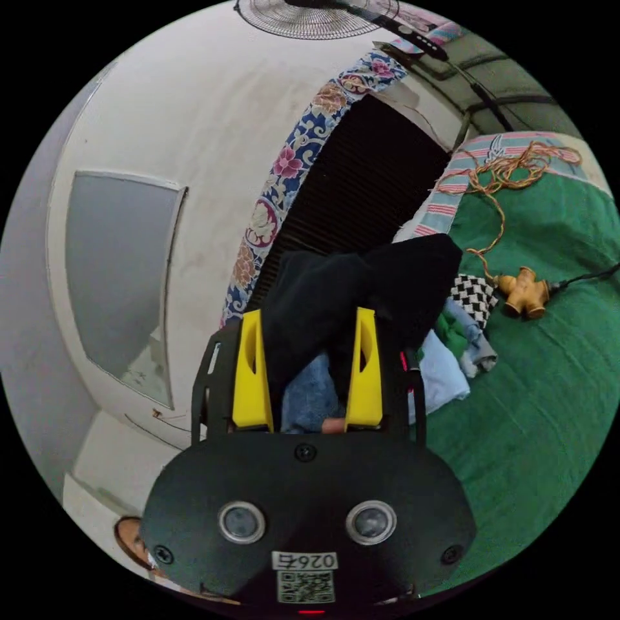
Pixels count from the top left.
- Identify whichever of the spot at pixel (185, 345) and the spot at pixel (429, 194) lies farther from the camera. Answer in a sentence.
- Out of the spot at pixel (185, 345) and the spot at pixel (429, 194), the one further from the camera is the spot at pixel (185, 345).
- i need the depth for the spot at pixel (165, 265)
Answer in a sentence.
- The spot at pixel (165, 265) has a depth from the camera of 72.1 centimetres.
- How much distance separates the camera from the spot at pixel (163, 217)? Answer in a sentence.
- Looking through the camera, the spot at pixel (163, 217) is about 62.3 centimetres away.
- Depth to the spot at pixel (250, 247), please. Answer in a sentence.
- From the look of it, the spot at pixel (250, 247) is 61.1 centimetres from the camera.
